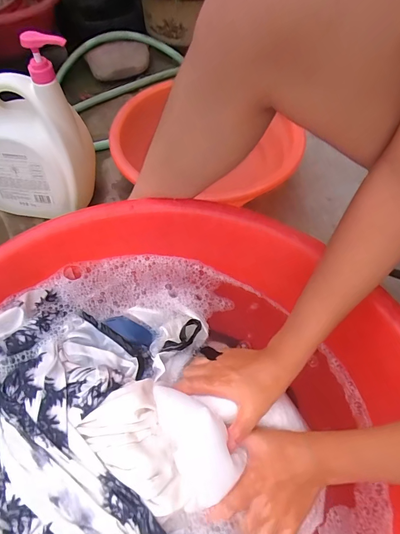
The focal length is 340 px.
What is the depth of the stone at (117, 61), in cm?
97.8
